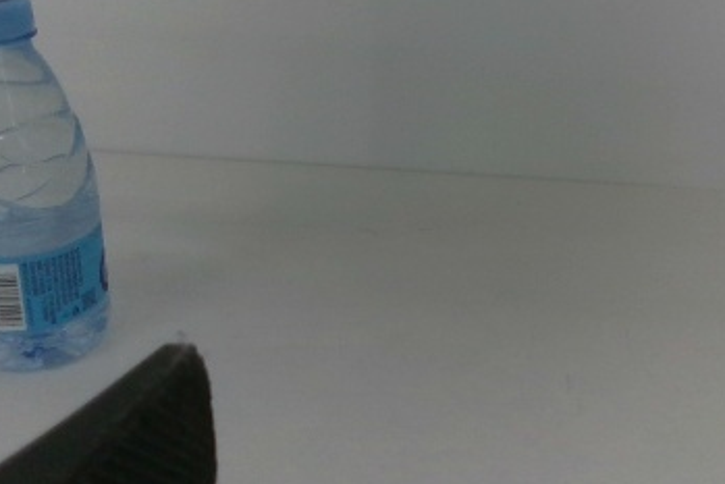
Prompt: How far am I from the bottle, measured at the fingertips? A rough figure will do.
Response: About 33 cm.

